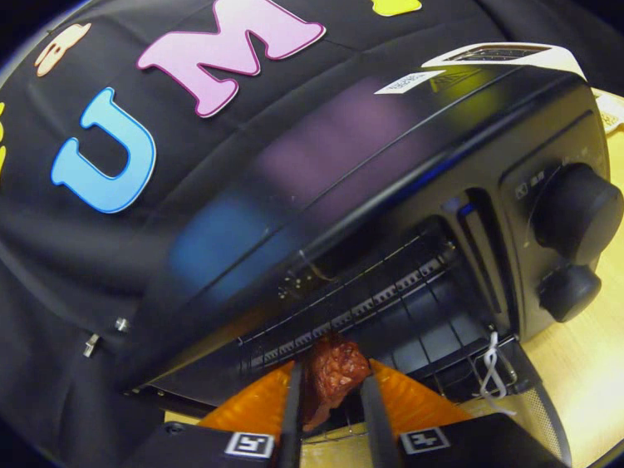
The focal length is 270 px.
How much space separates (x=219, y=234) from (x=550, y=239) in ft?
0.500

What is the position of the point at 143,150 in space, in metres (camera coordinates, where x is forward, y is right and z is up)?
(0.519, -0.393, 0.231)

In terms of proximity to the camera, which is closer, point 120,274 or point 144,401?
point 144,401

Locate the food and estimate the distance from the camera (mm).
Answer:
[332, 371], 110 mm

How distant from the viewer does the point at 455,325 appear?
0.562 ft

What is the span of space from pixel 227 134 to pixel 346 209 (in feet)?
1.833

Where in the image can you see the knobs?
(576, 214)

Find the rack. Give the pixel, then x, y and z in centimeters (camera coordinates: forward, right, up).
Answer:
(385, 301), at (22.9, 6.5, -6.8)

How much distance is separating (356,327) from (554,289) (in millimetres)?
177

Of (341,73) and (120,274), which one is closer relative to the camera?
(341,73)

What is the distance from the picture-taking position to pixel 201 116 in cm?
50.6

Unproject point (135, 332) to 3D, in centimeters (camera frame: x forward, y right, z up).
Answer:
(15.9, -13.3, -8.1)

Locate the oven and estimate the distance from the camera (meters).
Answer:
(368, 184), 0.071 meters

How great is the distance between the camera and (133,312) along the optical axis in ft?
2.364

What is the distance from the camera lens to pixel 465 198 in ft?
0.220

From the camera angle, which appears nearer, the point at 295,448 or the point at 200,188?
the point at 295,448

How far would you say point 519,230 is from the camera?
2.75 inches

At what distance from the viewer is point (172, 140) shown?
521 millimetres

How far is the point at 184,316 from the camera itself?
0.335 feet

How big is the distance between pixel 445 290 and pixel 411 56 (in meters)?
0.600

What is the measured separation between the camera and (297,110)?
20.55 inches
